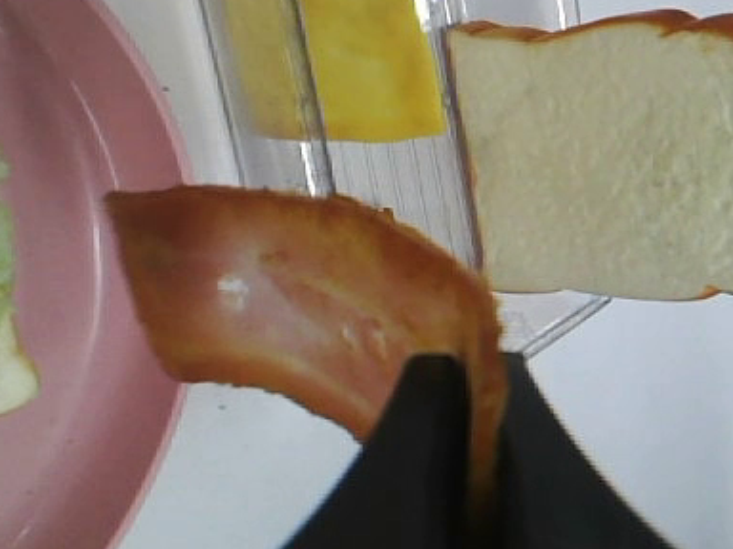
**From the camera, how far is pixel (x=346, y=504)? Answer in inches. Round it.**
3 in

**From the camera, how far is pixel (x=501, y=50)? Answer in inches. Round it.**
13 in

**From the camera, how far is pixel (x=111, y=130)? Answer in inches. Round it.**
10 in

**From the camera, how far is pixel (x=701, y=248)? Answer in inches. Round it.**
12 in

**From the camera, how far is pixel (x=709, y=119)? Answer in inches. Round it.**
12 in

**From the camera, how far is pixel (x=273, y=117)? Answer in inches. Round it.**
11 in

